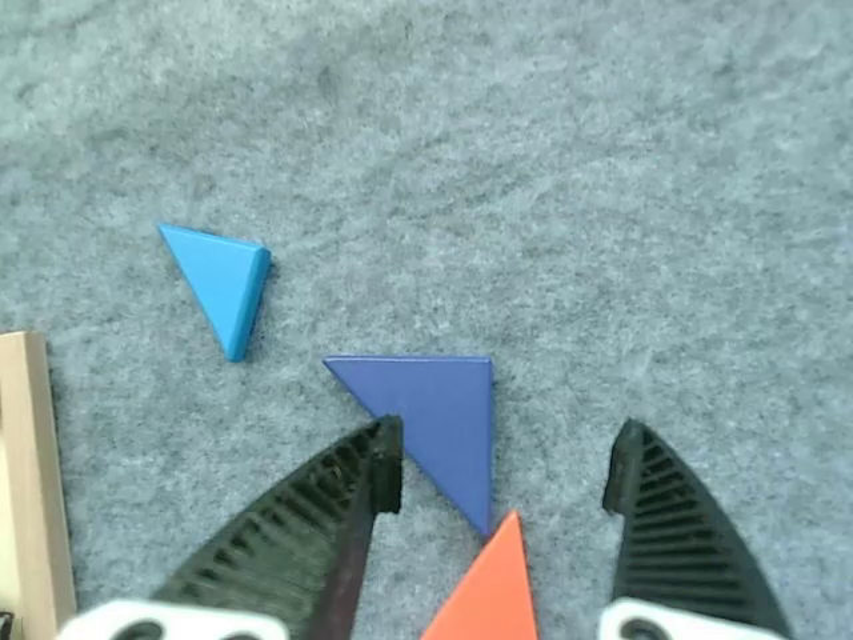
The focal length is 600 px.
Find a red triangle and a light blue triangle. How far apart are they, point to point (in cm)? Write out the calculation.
Red triangle: at (489, 606), depth ≈ 15.4 cm
Light blue triangle: at (223, 270), depth ≈ 17.4 cm
Gap across the image ≈ 11.5 cm
Depth gap = 17.4 - 15.4 = 2.0 cm
Total distance = √(gap across the image² + depth gap²) = √(11.5² + 2.0²) = 11.7 cm
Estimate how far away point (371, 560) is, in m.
0.17
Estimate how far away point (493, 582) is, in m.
0.15
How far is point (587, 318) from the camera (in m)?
0.17
